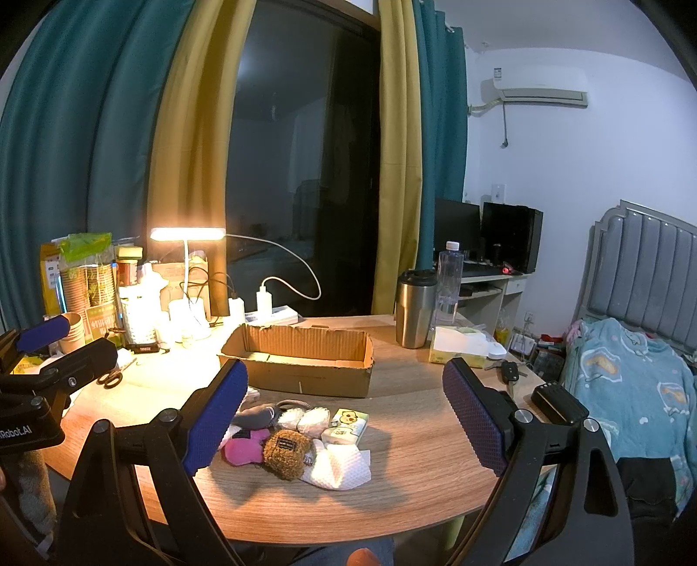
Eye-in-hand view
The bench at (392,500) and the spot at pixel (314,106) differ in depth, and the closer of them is the bench at (392,500).
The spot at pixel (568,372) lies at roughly 89.3 centimeters from the camera.
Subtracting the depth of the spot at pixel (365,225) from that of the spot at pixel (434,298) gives -72.2 centimeters.
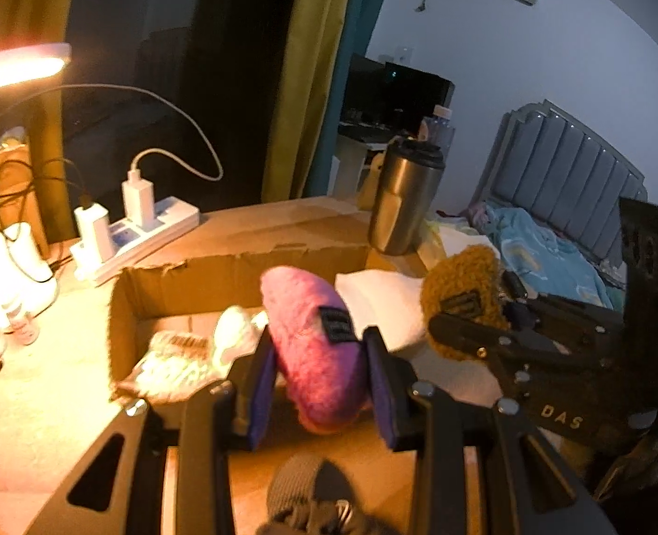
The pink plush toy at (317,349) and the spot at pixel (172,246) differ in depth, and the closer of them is the pink plush toy at (317,349).
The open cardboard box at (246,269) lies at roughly 26.2 centimeters from the camera.
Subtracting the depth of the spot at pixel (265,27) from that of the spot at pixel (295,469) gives -50.6 centimeters.
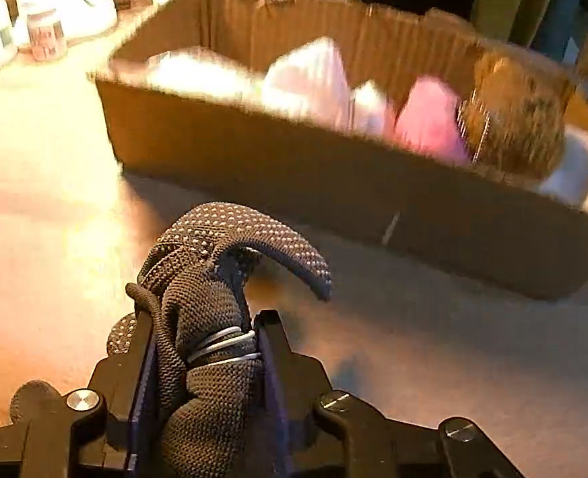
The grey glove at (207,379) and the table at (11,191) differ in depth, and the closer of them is the grey glove.
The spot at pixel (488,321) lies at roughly 18.1 centimeters from the camera.
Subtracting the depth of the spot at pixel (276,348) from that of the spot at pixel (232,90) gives 6.8 centimeters.
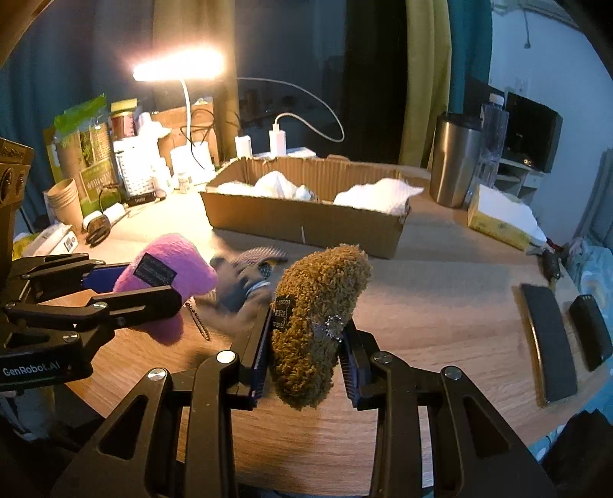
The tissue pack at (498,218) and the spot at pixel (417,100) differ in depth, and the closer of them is the tissue pack at (498,218).
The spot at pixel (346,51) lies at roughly 69.0 centimeters from the camera.
